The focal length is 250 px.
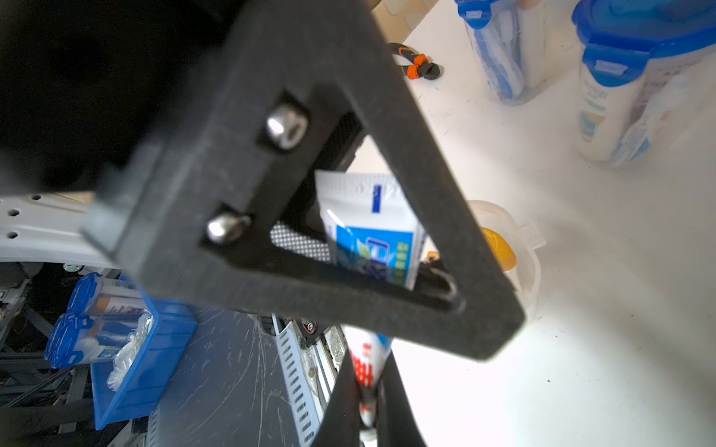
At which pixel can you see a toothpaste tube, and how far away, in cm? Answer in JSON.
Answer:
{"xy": [370, 235], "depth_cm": 6.4}

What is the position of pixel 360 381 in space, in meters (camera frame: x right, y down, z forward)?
(-0.001, 0.044, 0.073)

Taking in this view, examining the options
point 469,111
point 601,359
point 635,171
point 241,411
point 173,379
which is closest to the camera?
point 601,359

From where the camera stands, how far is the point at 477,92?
35.8cm

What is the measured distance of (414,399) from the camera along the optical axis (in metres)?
0.267

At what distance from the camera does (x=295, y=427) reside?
1.077ft

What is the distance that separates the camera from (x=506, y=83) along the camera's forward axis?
0.310 meters

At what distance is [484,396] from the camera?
23.6cm

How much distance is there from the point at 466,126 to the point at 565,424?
31.3 cm

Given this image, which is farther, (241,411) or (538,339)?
(241,411)

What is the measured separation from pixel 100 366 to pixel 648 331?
0.941 meters

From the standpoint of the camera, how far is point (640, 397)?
0.187m

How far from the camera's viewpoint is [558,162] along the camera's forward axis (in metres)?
0.272

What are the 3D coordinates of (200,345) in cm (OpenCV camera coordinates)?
(-33.1, 23.9, 50.6)

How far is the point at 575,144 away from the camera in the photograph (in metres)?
0.268

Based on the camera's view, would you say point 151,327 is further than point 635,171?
Yes

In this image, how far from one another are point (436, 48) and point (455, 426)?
1.645 ft

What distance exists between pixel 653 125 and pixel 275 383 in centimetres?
49.6
